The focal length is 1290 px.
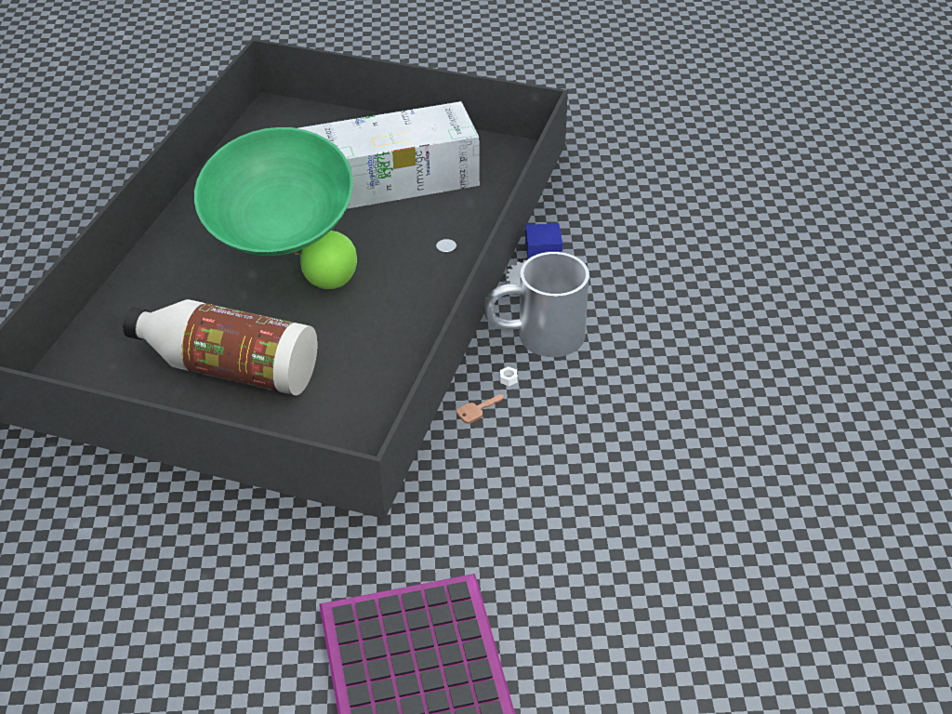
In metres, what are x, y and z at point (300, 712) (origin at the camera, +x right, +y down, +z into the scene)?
(-0.134, 0.273, 0.990)

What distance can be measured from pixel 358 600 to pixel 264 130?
0.54 metres

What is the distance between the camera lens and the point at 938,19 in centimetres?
174.5

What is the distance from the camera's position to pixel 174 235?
1.42 m

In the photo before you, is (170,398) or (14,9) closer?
(170,398)

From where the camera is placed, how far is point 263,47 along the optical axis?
5.179ft

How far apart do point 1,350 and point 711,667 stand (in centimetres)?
70.4

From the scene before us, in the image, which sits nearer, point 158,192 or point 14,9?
point 158,192

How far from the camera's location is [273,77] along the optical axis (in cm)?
160.4

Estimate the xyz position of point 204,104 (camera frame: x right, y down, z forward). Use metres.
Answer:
(-0.313, -0.291, 1.489)

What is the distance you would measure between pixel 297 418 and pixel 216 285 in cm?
22.0

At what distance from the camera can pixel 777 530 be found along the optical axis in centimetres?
111.3

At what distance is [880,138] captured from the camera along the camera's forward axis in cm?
154.1

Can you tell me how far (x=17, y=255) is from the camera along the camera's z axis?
4.589ft

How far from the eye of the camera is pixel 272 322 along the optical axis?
1.21m

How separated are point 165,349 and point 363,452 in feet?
0.71
